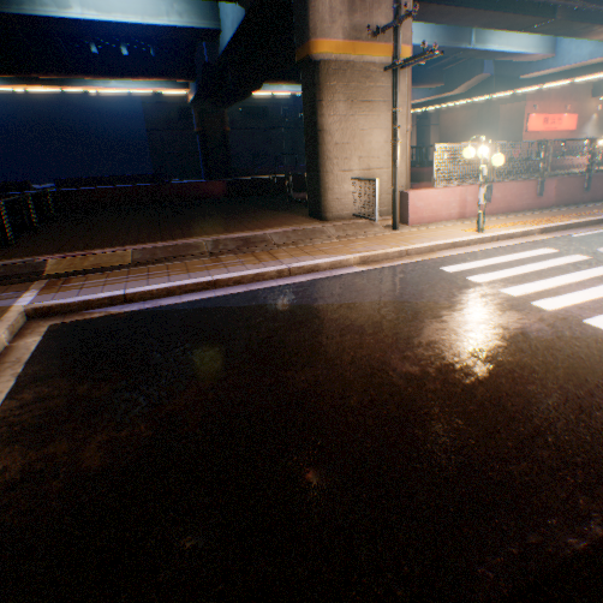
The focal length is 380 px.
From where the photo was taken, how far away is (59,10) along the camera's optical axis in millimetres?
15078

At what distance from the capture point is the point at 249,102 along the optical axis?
157ft

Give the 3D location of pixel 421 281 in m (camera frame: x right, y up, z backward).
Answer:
(2.25, 0.39, -7.05)

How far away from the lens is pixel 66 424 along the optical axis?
3.93m

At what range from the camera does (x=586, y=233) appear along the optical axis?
9.77 metres

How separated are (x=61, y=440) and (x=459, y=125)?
4719cm

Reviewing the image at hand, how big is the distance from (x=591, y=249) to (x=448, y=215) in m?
3.90

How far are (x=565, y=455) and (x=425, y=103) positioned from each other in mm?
42907

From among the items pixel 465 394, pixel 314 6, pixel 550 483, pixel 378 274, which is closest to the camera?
pixel 550 483

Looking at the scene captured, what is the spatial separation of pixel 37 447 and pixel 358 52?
1123 cm

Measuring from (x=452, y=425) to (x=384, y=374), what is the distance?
39.0 inches

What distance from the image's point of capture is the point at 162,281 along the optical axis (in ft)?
24.2

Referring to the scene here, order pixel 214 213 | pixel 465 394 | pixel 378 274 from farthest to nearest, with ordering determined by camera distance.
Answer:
pixel 214 213, pixel 378 274, pixel 465 394

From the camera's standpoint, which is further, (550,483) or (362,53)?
(362,53)

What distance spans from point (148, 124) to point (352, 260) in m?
46.1

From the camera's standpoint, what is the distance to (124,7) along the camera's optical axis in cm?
1567

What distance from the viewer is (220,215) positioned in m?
14.0

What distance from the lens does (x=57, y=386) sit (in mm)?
4598

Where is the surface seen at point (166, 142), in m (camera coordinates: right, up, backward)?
(-16.24, 19.38, -46.25)

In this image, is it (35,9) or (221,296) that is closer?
(221,296)

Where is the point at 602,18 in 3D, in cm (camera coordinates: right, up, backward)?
(1535, 1442, -1749)

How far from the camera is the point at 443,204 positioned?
1106 centimetres

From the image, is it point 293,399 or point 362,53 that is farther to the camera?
point 362,53
